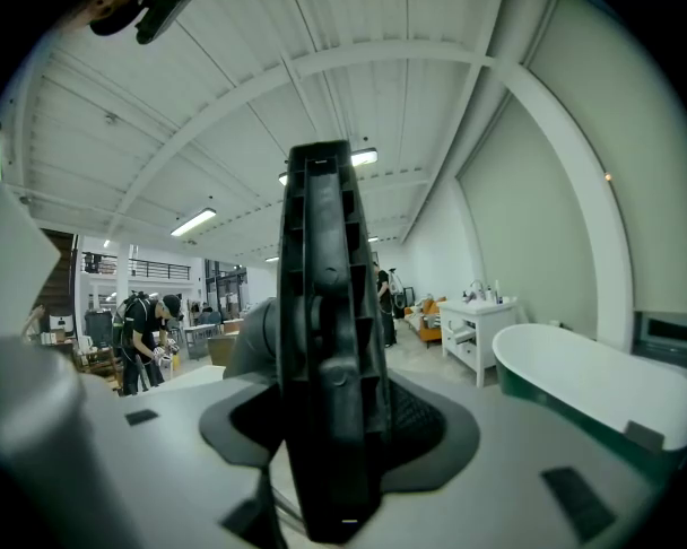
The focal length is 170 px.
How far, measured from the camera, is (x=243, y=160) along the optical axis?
1.76 m

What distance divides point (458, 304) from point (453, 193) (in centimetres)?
160.8

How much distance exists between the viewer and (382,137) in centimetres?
181.0

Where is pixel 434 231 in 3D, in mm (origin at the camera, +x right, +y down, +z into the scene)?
(1800, -872, 3131)

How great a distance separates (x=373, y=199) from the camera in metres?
3.38

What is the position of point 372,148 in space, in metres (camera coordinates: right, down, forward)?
(0.324, -1.406, 1.663)

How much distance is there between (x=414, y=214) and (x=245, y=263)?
14.935ft

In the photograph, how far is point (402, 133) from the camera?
1759 millimetres

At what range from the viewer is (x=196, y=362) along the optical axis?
2.87 metres

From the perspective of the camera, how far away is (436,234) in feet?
10.07

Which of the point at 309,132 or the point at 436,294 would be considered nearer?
the point at 309,132

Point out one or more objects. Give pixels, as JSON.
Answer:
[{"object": "black floor nozzle", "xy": [323, 329]}]

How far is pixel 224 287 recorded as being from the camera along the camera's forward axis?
438.9 centimetres

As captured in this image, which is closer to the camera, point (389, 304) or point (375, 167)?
point (375, 167)

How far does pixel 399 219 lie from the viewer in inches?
175.46

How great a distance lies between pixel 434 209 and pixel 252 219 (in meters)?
3.61

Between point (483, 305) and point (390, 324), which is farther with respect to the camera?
point (390, 324)

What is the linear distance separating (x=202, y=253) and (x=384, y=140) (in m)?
4.77
